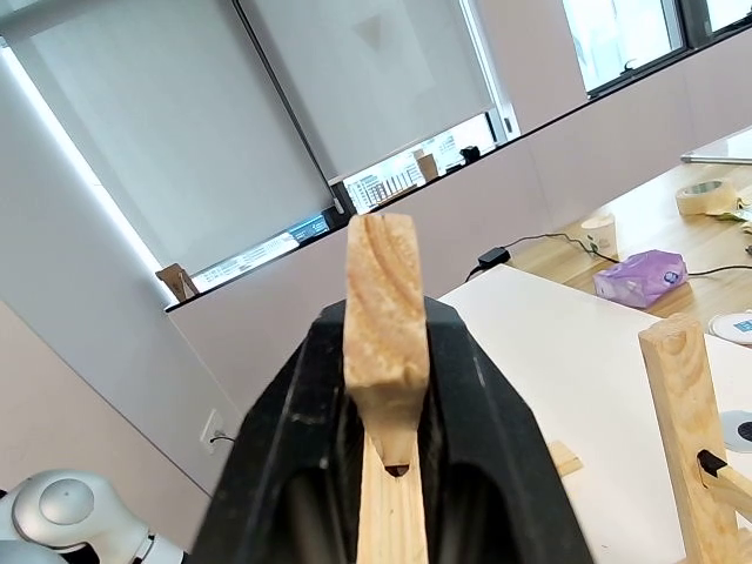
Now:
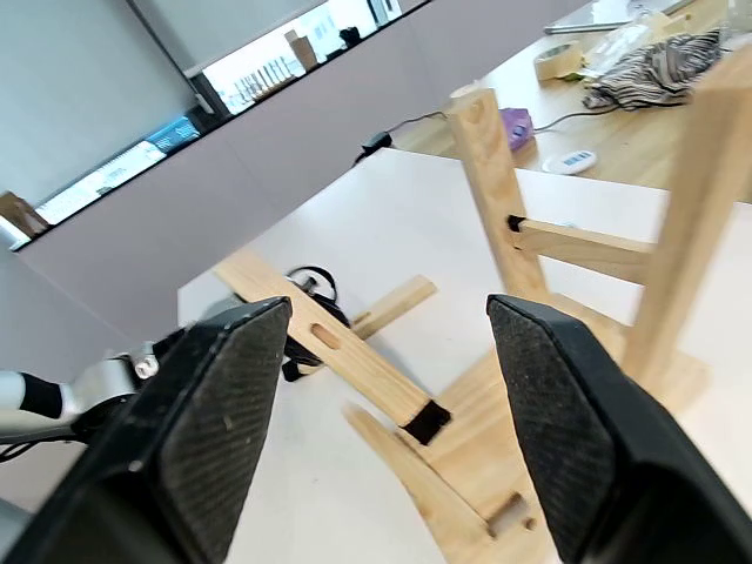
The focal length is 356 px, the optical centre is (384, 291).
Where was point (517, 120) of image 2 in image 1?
[668, 265]
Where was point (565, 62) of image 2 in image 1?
[717, 201]
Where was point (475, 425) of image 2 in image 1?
out of view
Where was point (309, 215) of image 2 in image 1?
hidden
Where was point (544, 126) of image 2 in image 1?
[700, 272]
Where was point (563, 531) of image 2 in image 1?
on the gripper
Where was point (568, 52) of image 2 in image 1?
[719, 190]
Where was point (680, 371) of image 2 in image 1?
out of view
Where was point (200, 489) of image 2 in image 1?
on the gripper
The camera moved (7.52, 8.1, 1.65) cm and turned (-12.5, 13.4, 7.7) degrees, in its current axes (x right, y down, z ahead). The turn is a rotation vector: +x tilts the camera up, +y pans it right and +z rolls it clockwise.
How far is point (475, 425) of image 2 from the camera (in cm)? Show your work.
In image 1: out of view, so can't triangulate
Estimated depth ≈ 30.4 cm
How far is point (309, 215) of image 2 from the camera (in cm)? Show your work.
In image 1: hidden, so can't triangulate
Estimated depth ≈ 92.9 cm
